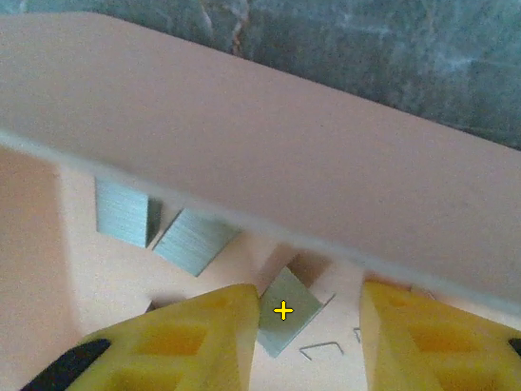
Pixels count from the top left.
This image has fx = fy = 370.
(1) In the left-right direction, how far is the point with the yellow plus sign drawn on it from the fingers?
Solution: 0.006 m left
